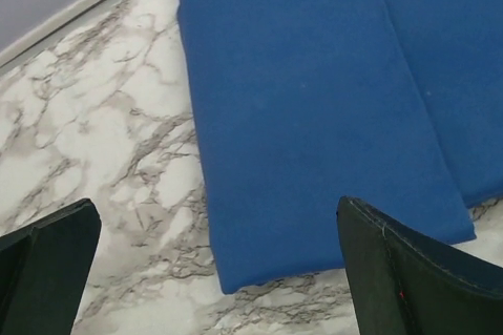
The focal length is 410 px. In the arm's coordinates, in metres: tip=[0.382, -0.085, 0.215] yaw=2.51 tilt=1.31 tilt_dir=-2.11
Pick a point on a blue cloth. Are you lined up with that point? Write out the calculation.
Blue cloth: at (357, 64)
Where the gripper would land if it went straight down: (286, 265)
Gap right in the image ≈ 0.061 m
Gap up in the image ≈ 0.134 m
Image right, in the arm's axes = (cos(yaw), sin(yaw)) = (cos(2.51), sin(2.51)) = (-0.807, 0.590)
Image up, in the arm's axes = (-sin(yaw), cos(yaw)) = (-0.590, -0.807)
Move = gap right · image right + gap up · image up = 0.061 · (-0.807, 0.590) + 0.134 · (-0.590, -0.807) = (-0.128, -0.072) m
Target = tip + move = (0.382, -0.085) + (-0.128, -0.072) = (0.254, -0.157) m
Distance to move = √((-0.128)² + (-0.072)²) = 0.147 m
Lined up (within 0.02 m)? 0.147 ≥ 0.02, so no
